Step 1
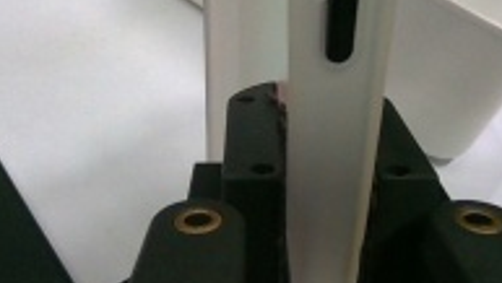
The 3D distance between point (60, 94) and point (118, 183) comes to 6.9 centimetres.
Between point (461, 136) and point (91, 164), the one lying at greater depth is point (461, 136).
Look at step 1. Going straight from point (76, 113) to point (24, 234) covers 8.7 centimetres.
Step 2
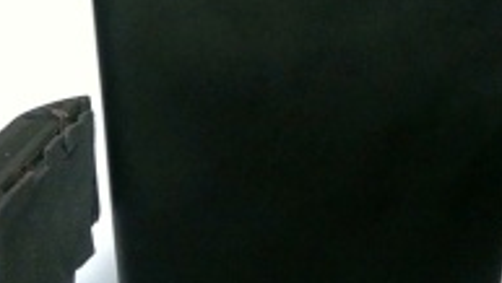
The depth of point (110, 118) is 9.4 centimetres.
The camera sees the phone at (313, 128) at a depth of 9.5 centimetres.
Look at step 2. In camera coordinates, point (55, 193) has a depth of 8.6 centimetres.
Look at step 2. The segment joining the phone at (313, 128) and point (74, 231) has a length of 4.3 centimetres.
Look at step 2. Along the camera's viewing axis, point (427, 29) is 9.0 centimetres out.
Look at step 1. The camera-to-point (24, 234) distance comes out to 22.5 centimetres.
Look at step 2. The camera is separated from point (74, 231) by 9.3 centimetres.
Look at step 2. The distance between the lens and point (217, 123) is 9.4 centimetres.
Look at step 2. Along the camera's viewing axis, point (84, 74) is 30.7 centimetres out.
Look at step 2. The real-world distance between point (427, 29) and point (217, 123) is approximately 3.7 centimetres.
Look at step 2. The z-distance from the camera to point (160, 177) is 9.7 centimetres.
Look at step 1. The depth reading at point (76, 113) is 29.5 centimetres.
